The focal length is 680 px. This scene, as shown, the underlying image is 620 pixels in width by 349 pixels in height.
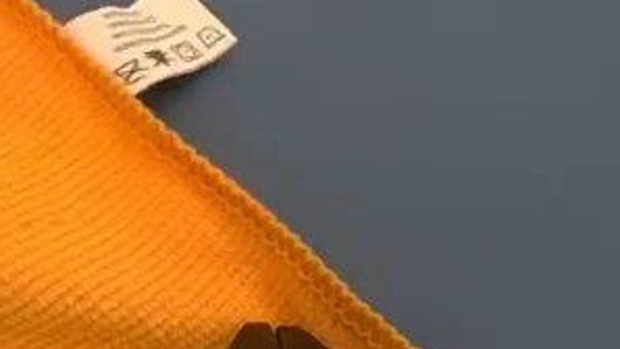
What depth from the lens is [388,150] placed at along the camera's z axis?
171 mm

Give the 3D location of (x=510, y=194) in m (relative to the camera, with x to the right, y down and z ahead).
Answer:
(0.049, 0.005, 0.178)

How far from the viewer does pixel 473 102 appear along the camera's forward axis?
0.191m

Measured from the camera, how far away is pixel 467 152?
18.1 centimetres

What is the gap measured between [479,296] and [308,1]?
9.0 centimetres

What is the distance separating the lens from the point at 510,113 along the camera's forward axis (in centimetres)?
19.4

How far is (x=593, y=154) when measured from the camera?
19.6cm

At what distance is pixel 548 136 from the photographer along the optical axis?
19.4cm

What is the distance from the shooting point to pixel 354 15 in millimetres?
194

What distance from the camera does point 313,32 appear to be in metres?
0.184

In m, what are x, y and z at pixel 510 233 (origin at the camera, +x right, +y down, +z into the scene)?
(0.047, 0.015, 0.172)

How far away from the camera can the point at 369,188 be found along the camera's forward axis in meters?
0.163

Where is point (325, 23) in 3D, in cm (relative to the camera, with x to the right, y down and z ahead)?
(0.3, -4.0, 18.8)
